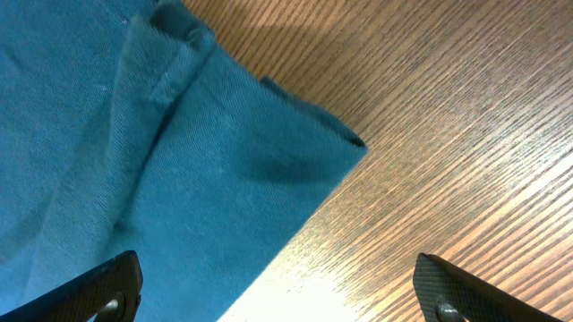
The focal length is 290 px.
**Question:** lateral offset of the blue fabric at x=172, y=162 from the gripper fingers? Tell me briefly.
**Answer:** Just about 58 mm to the left.

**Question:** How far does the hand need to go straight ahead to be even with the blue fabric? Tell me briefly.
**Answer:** Estimated 65 mm.

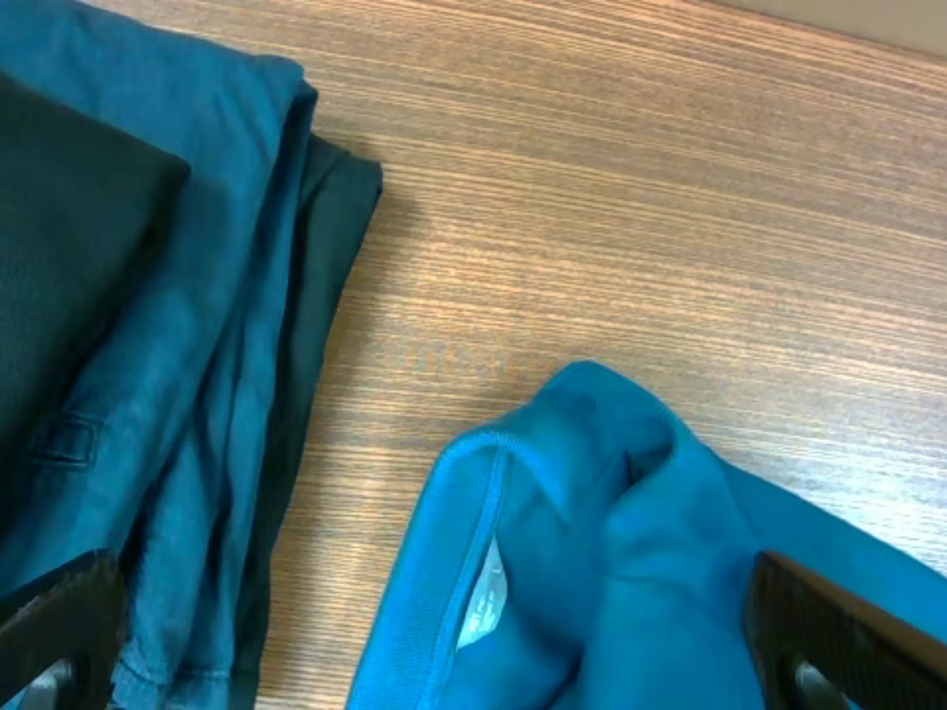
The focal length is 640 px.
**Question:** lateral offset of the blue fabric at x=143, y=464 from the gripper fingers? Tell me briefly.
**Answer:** Just about 87 mm to the left.

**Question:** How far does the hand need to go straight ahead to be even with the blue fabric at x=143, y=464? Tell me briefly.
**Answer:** Estimated 85 mm.

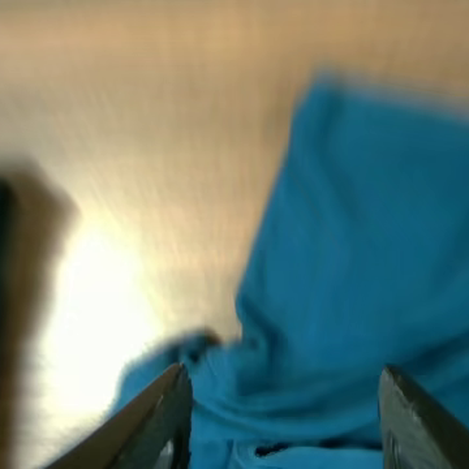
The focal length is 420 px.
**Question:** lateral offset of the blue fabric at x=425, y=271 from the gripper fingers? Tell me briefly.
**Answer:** Just about 81 mm to the right.

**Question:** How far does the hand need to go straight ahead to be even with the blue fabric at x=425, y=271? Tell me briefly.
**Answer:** Estimated 144 mm.

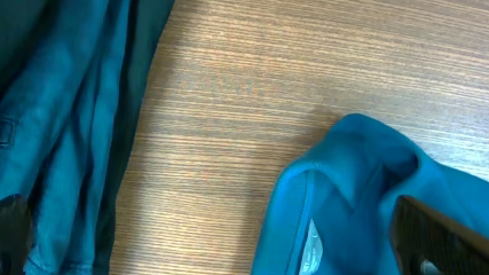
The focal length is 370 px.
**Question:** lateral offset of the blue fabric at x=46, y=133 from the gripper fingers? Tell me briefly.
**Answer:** Just about 85 mm to the left.

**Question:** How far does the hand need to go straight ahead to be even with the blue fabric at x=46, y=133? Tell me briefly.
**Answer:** Estimated 88 mm.

